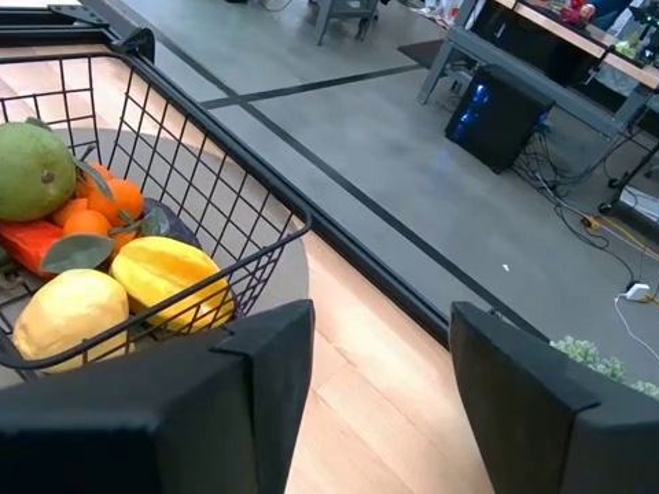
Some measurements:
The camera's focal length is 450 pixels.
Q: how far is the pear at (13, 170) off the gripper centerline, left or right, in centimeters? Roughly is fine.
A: Left by 27 centimeters
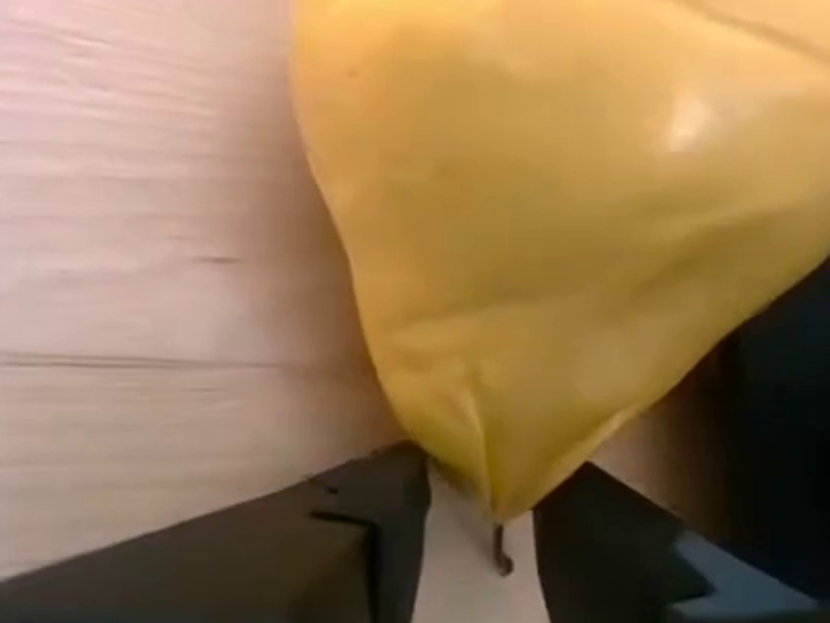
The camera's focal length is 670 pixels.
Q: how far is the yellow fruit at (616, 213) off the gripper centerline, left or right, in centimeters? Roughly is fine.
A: Right by 1 centimeter
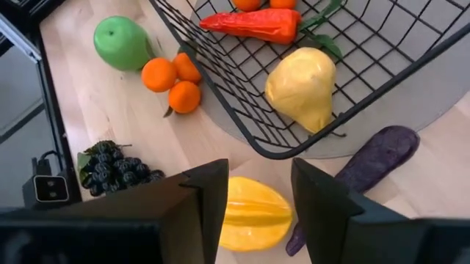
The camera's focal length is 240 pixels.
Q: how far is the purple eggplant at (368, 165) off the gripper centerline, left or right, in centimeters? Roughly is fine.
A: Right by 11 centimeters
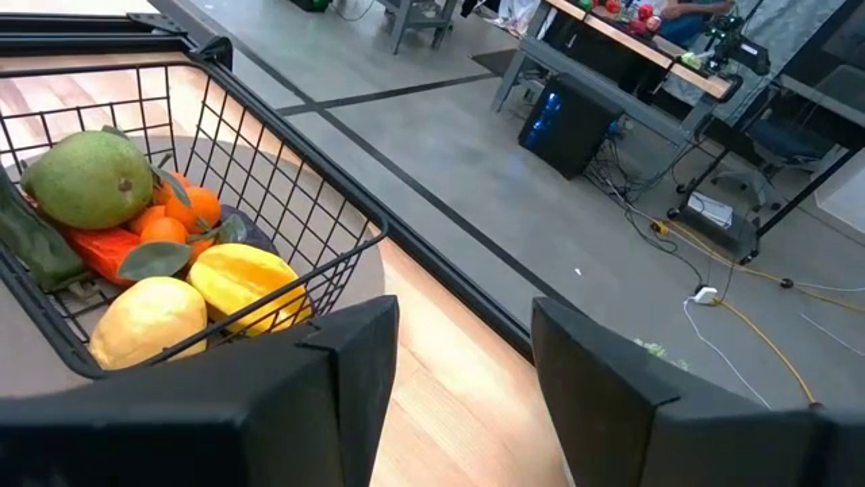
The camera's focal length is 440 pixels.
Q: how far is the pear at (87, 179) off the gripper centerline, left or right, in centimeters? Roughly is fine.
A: Left by 27 centimeters
